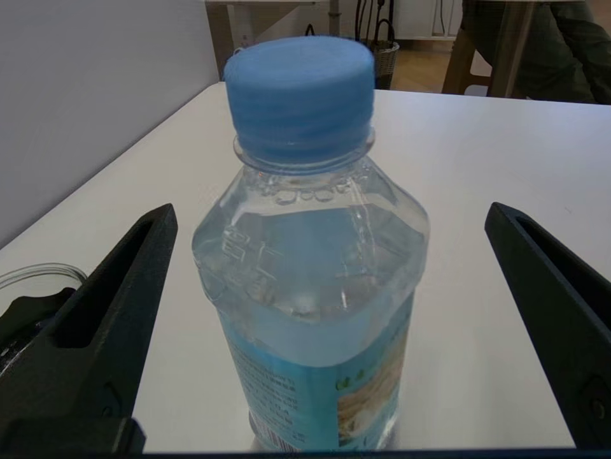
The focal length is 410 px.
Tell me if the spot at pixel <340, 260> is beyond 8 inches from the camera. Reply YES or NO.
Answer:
NO
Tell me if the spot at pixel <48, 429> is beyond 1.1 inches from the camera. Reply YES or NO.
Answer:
YES
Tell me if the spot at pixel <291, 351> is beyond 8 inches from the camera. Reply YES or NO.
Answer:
NO
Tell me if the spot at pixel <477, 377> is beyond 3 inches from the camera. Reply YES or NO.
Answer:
YES
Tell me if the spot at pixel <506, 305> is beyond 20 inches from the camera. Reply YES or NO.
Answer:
NO
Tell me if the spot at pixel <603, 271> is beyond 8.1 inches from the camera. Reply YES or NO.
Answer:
YES
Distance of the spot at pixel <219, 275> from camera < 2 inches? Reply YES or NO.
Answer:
NO
